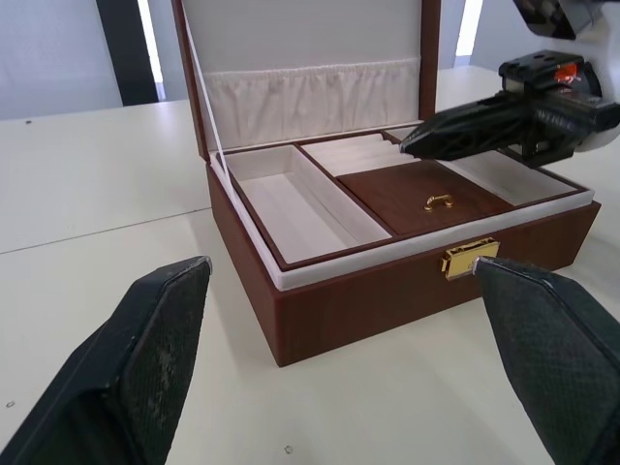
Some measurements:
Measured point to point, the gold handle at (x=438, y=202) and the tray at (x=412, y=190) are 2.2 cm apart.
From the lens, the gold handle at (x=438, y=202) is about 22.3 cm away.
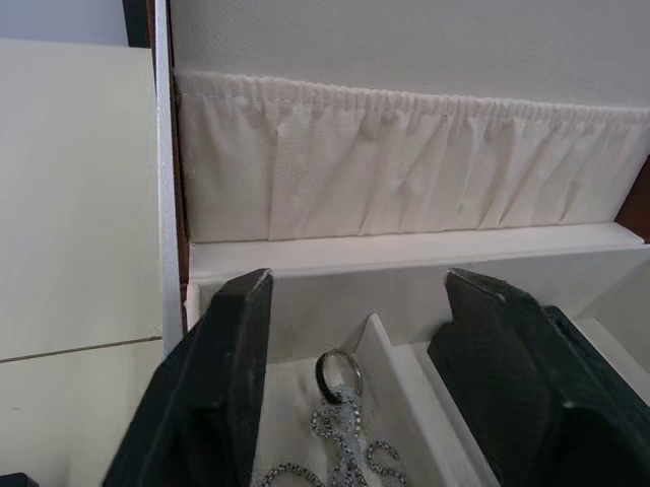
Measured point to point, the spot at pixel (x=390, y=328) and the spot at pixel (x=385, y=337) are 1.2 cm apart.
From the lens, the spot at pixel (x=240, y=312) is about 7.0 cm away.
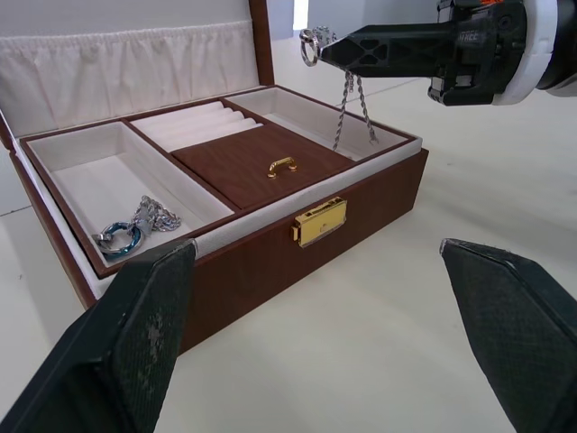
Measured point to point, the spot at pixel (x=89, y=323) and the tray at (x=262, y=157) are 16.0 cm apart.
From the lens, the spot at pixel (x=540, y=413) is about 6.4 cm away.
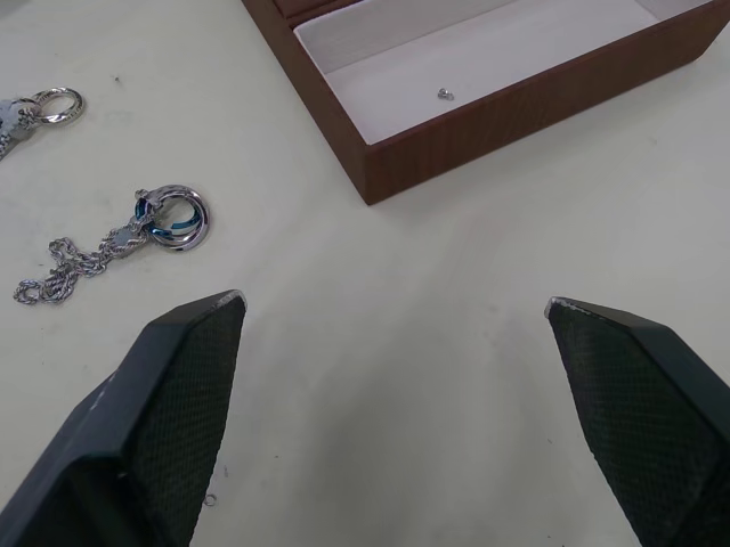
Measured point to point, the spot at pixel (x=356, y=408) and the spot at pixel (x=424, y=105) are 11.2 cm apart.
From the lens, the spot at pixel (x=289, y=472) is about 11.5 cm away.
